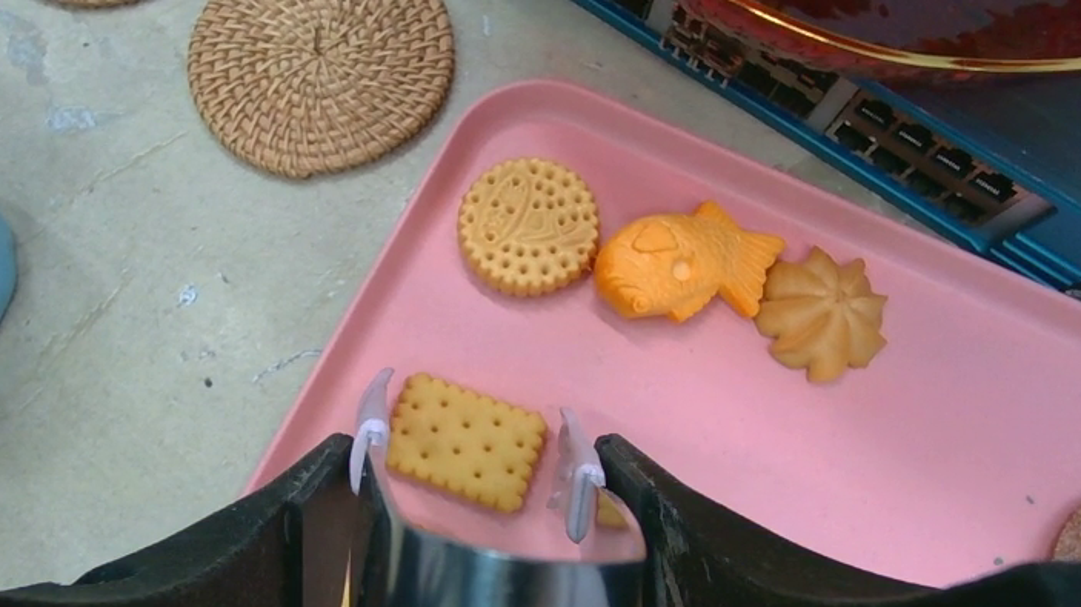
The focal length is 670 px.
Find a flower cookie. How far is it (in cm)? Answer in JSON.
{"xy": [823, 315], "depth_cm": 21.3}
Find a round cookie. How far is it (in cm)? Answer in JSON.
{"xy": [528, 226], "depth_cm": 22.1}
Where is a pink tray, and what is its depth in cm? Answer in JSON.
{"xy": [895, 463], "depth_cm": 21.2}
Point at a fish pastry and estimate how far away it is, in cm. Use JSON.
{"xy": [680, 266], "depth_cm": 21.2}
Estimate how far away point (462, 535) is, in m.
0.21
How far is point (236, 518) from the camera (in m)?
0.10
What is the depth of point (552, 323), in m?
0.22
